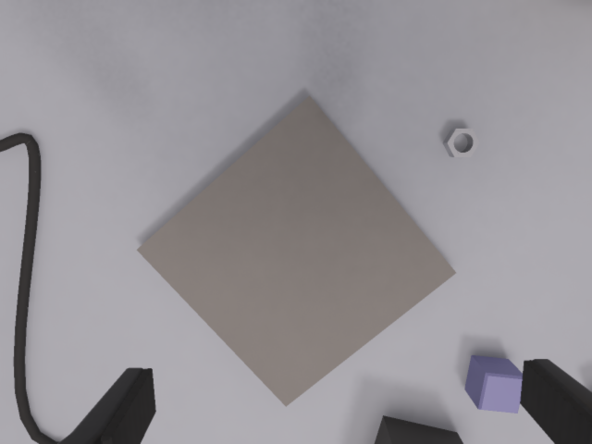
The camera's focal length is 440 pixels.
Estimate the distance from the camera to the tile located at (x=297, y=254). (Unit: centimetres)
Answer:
20.7
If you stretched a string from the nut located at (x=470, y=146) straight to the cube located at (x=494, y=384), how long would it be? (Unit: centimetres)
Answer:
11.2
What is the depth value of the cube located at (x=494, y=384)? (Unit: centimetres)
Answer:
20.5
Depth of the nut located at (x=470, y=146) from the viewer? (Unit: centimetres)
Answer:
20.0
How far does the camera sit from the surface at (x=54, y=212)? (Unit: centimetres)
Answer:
21.1
